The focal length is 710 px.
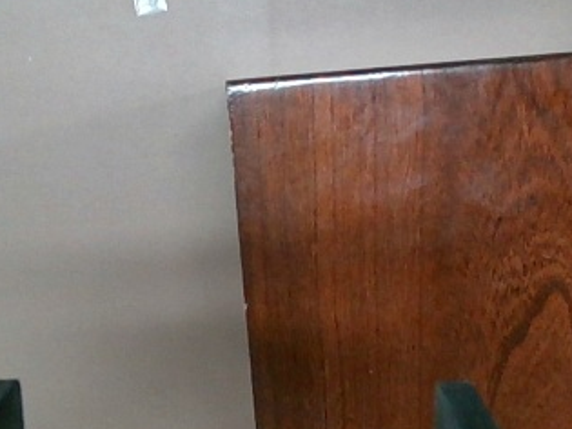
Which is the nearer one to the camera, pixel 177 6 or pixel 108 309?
pixel 177 6

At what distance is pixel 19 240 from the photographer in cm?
55.8

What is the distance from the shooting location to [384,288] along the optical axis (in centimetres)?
36.3

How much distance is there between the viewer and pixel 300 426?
37.4 cm

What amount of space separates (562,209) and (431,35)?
234mm

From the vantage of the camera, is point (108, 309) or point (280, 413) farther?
point (108, 309)

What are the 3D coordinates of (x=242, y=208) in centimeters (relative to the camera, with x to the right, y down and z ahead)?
(-2.2, -0.4, 35.2)

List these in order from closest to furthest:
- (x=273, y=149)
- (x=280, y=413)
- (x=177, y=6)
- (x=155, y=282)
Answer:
1. (x=273, y=149)
2. (x=280, y=413)
3. (x=177, y=6)
4. (x=155, y=282)

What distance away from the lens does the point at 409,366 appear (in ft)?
1.218

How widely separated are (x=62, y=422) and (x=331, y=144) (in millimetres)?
377

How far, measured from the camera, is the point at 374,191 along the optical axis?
1.163ft

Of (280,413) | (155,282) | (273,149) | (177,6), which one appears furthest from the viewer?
(155,282)

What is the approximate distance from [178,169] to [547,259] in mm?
294

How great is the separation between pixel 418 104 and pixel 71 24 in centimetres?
31.0

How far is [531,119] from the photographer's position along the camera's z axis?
353mm

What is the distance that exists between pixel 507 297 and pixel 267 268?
0.123 m

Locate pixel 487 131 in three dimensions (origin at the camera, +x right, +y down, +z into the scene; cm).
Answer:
(9.9, -4.1, 35.3)

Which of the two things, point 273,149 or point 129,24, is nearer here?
point 273,149

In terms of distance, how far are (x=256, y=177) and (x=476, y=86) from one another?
0.117 metres

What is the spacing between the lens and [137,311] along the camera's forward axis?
574 mm

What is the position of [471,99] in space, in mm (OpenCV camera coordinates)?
(91, -57, 349)

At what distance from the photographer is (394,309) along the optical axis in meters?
0.366

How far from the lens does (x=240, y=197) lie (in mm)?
351
